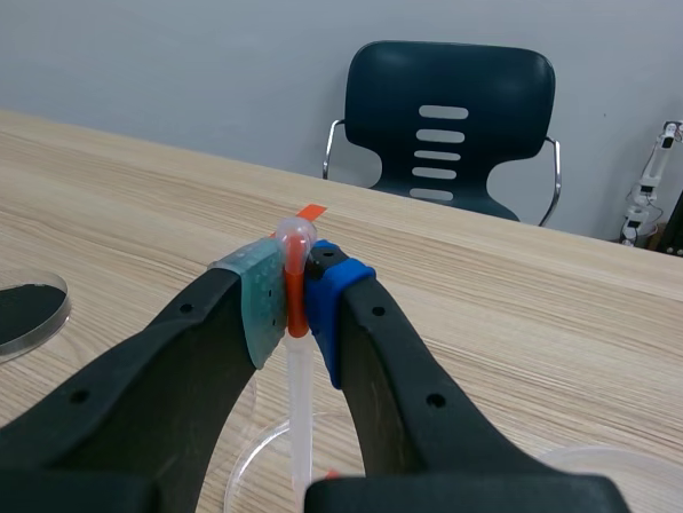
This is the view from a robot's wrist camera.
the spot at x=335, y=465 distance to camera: 21.9 cm
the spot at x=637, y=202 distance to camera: 128.1 cm
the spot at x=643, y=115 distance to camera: 114.6 cm
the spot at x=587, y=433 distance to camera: 23.9 cm
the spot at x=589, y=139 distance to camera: 116.9 cm
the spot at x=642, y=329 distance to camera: 31.0 cm
